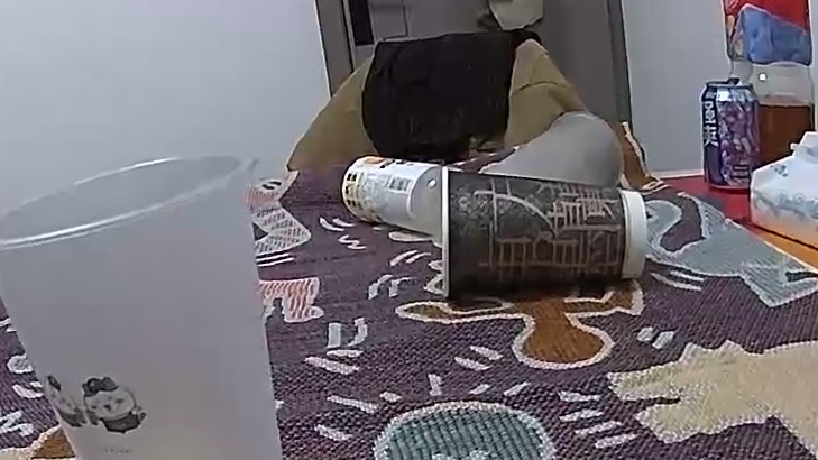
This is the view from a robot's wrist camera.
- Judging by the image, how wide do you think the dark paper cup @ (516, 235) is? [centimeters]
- Approximately 7.2 cm
